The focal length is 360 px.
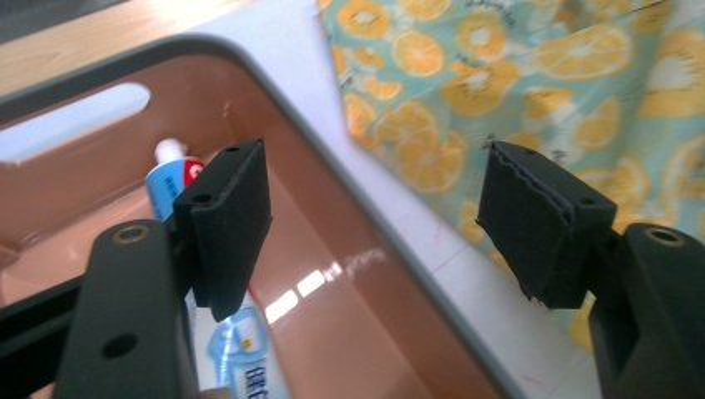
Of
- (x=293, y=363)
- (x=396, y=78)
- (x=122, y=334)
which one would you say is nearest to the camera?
(x=122, y=334)

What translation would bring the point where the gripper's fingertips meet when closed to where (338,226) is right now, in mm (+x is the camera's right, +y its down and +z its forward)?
(-12, 19, 87)

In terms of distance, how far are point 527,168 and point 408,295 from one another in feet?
0.288

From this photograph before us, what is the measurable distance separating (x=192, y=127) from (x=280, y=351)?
15.3 cm

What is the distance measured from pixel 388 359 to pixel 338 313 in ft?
0.125

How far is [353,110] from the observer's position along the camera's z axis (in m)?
0.272

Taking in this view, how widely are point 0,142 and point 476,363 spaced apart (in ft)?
1.051

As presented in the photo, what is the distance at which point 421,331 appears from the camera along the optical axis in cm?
16.6

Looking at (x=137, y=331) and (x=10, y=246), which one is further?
(x=10, y=246)

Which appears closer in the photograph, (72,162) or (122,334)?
(122,334)

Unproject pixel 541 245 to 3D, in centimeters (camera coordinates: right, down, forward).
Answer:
(4.4, 1.1, 8.4)

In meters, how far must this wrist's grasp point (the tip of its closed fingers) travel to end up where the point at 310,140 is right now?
0.071

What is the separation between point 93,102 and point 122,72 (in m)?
0.102

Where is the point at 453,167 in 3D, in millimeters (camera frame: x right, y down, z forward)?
(67, -22, 243)

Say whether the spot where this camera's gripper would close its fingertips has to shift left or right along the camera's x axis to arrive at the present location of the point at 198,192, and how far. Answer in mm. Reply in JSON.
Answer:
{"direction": "left", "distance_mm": 39}

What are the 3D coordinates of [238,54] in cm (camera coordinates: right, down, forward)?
(-6.2, -7.9, 19.6)

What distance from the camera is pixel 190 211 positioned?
0.250 ft

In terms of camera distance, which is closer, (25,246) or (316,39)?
(25,246)

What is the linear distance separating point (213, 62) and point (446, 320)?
18.3 cm

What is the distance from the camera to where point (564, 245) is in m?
0.078

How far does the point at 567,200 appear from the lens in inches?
3.05

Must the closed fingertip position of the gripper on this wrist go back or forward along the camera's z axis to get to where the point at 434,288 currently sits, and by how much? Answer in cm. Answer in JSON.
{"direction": "forward", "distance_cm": 3.5}

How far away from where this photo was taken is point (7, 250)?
209 mm

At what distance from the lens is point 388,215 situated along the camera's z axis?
0.243 m

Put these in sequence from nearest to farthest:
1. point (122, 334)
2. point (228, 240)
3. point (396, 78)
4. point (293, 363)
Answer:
point (122, 334) → point (228, 240) → point (293, 363) → point (396, 78)

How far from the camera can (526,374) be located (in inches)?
7.93

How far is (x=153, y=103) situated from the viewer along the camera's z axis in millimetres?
211
